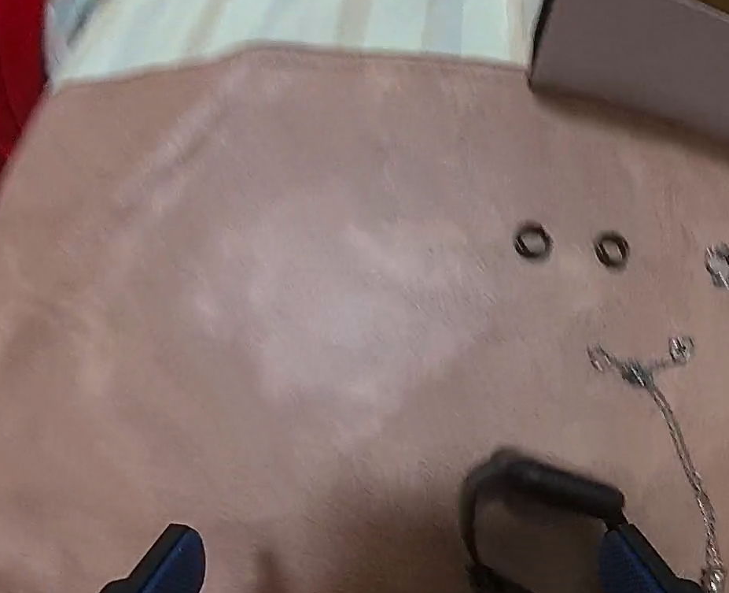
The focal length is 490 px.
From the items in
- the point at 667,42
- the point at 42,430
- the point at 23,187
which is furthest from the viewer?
the point at 23,187

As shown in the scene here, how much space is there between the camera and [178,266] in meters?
0.176

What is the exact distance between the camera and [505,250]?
0.547 feet

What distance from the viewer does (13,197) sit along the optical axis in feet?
0.655

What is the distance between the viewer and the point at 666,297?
0.514 feet

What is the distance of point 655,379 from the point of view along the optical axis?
148mm

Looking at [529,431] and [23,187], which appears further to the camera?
[23,187]

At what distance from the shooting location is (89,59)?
224mm

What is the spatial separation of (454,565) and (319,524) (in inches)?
1.85

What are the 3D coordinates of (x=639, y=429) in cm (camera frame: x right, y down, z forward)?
(9.6, 4.3, 14.3)

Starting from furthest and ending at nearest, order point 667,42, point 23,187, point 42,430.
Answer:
point 23,187 > point 42,430 > point 667,42

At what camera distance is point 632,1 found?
13.0cm

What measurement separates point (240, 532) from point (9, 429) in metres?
0.118

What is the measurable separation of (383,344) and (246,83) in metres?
0.135

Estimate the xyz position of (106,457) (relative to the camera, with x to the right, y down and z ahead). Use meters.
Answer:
(-0.099, 0.056, 0.156)

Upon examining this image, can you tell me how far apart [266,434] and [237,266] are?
61 mm

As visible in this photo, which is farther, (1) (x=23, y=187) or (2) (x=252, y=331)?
(1) (x=23, y=187)

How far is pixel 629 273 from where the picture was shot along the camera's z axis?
0.161m

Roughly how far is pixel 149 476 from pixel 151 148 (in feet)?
0.452

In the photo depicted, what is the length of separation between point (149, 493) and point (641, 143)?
0.241 m

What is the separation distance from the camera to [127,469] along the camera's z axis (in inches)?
6.08

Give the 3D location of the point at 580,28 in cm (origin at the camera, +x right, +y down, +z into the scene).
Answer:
(7.8, -10.7, 15.2)
